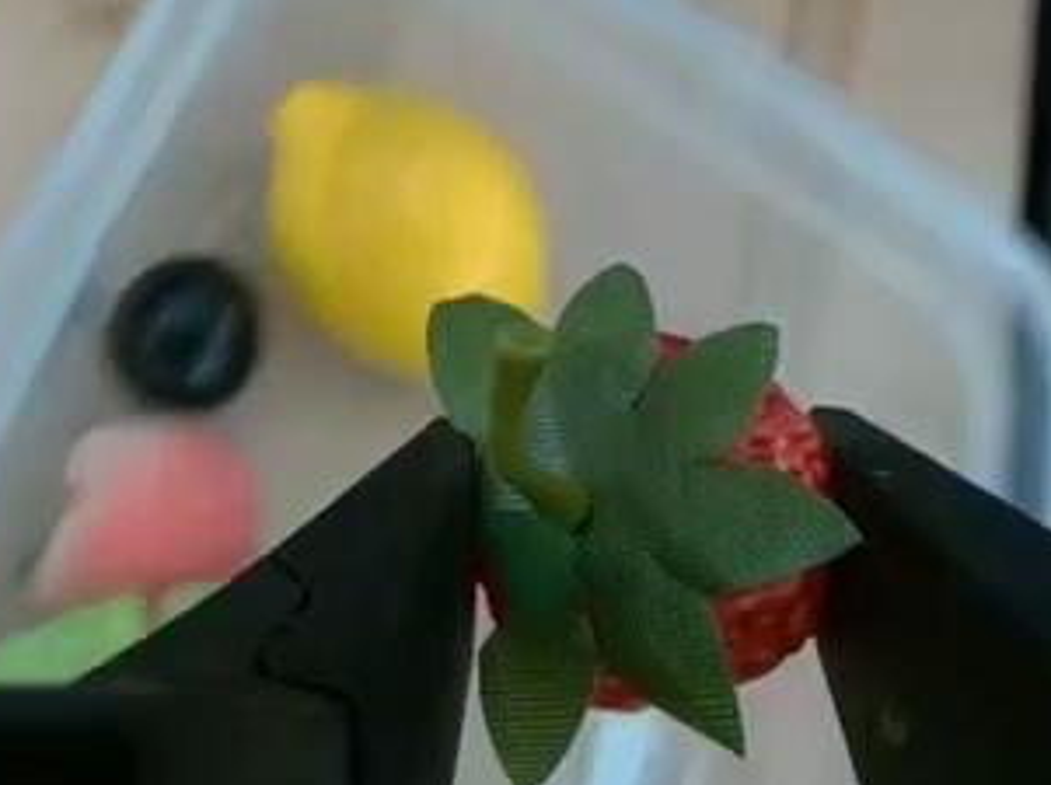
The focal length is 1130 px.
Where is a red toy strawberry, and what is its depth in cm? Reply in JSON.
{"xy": [668, 528], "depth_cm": 8.9}
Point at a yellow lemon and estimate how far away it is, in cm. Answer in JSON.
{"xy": [406, 207], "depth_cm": 17.5}
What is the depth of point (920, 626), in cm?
7.1
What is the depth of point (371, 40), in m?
0.231
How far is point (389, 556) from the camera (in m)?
0.075
